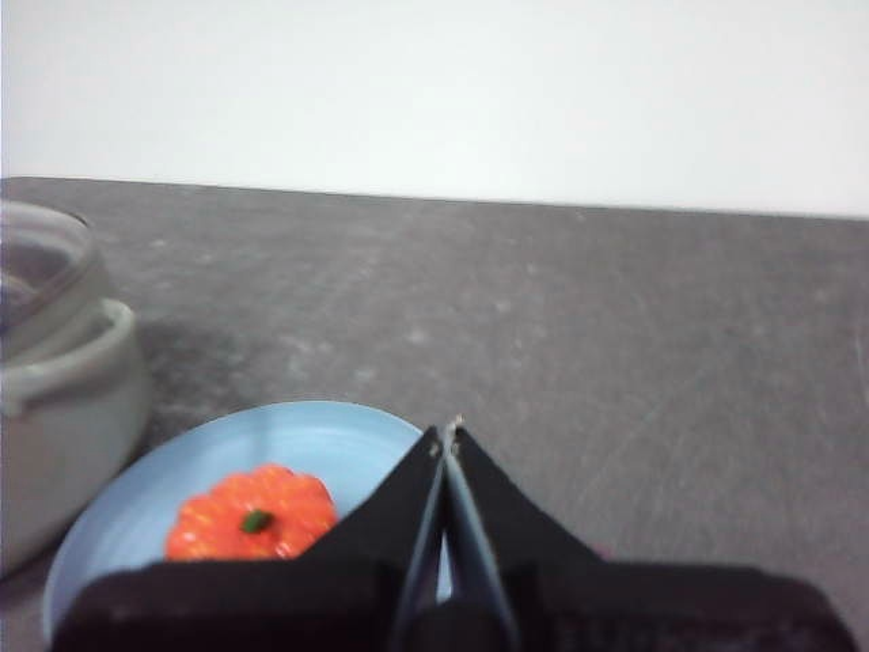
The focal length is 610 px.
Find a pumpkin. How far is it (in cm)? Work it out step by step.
Pixel: (266, 512)
Opposite edges: (179, 512), (335, 510)
Size in the image = sqrt((335 - 179)^2 + (512 - 510)^2) = 156 px
Actual size: about 6.8 cm
Distance = focal length * actual size / size in the image = 610 * 6.8 / 156 = 26.6 cm
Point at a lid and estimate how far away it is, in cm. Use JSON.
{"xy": [46, 245], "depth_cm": 38.5}
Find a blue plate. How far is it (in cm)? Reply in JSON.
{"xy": [348, 444], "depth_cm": 38.1}
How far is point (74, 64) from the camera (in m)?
0.837
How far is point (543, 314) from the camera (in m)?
0.526
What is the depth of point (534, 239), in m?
0.665
